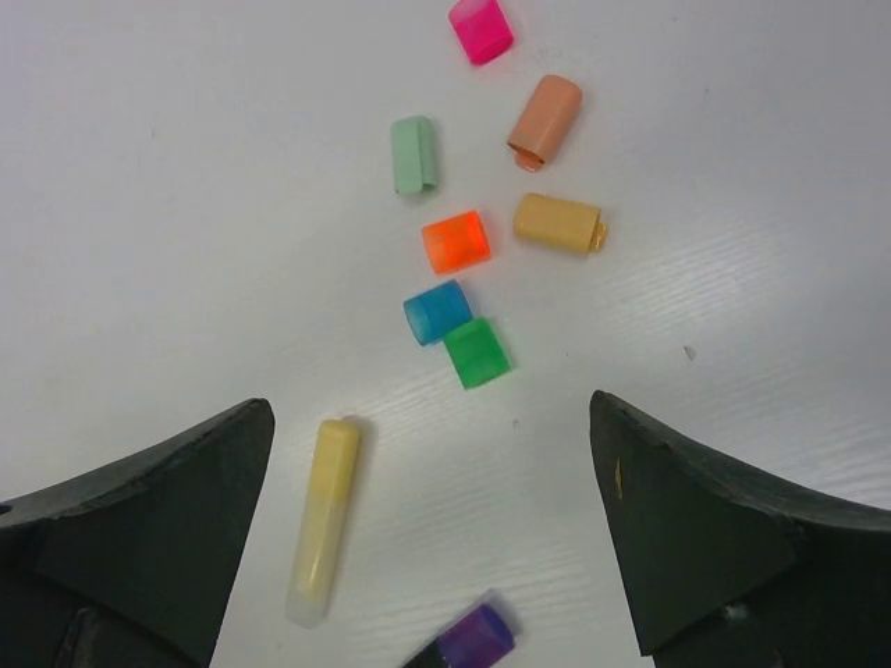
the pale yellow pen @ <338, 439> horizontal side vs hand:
Left
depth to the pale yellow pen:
0.30 meters
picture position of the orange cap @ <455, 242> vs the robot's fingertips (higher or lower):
Higher
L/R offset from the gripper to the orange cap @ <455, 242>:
Right: 0.01 meters
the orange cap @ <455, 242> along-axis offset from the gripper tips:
0.14 meters
